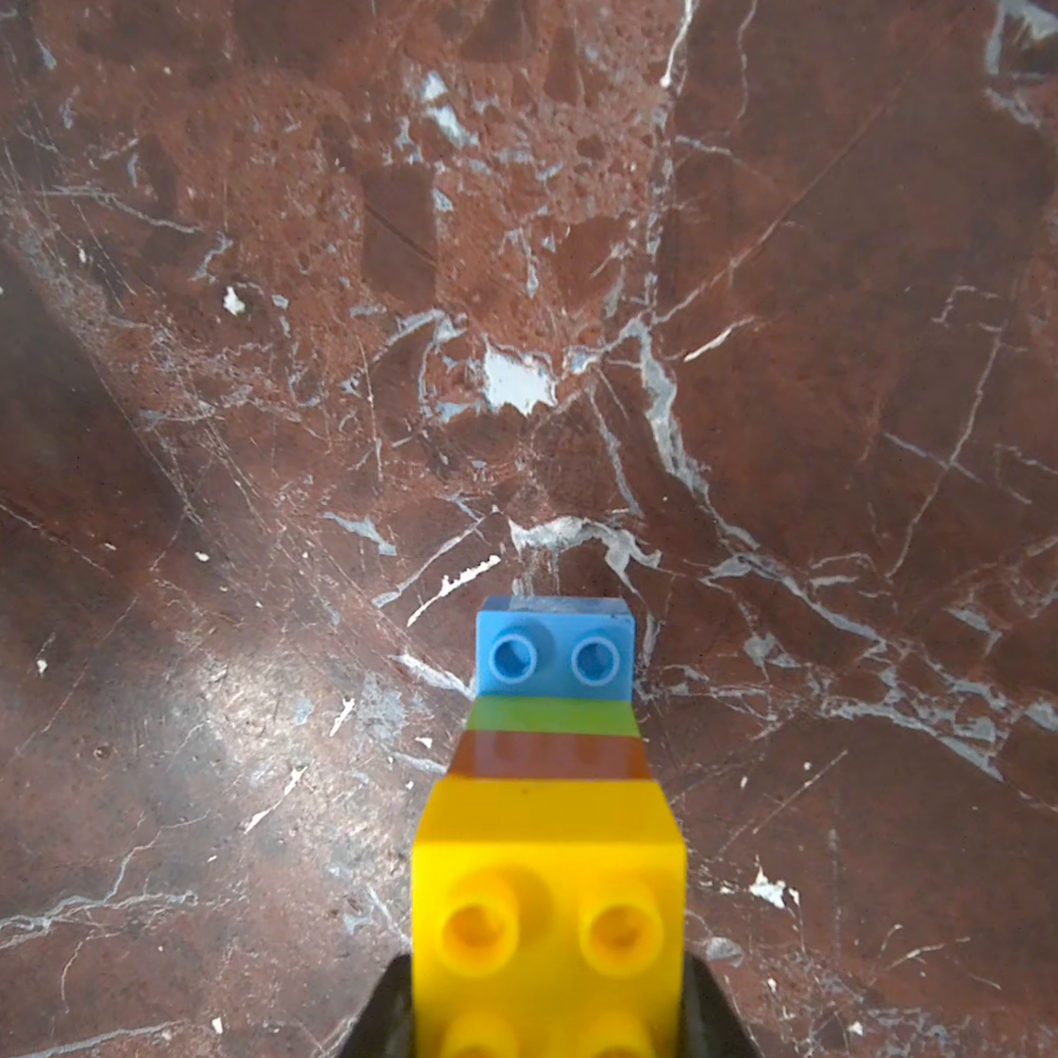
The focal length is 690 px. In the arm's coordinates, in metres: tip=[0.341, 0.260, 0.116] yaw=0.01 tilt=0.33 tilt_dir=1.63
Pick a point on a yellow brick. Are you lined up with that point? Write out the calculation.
Yellow brick: pixel (542, 855)
Where the gripper would land: (544, 985)
Gap right in the image ≈ 0.000 m
Gap up in the image ≈ 0.024 m
Image right, in the arm's axes = (cos(yaw), sin(yaw)) = (cos(0.01), sin(0.01)) = (1.000, 0.010)
Image up, in the arm's axes = (-sin(yaw), cos(yaw)) = (-0.010, 1.000)
Move = gap right * image right + gap up * image up = 0.000 * (1.000, 0.010) + 0.024 * (-0.010, 1.000) = (0.000, 0.024) m
New position = tip + move = (0.341, 0.260) + (0.000, 0.024) = (0.341, 0.284) m
Length of the move = sqrt(0.000^2 + 0.024^2) = 0.024 m
Lined up (within 0.02 m)? 0.024 >= 0.02, so no
